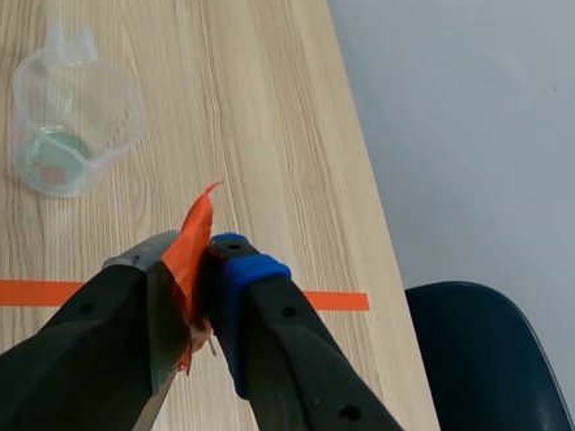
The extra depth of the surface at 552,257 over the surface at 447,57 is 0.211 m.
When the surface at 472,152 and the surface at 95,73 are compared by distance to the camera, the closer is the surface at 95,73.
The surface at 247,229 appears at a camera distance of 0.512 m.
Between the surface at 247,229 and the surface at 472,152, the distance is 0.687 m.
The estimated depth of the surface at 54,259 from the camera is 0.386 m.
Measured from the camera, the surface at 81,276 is 0.394 m away.
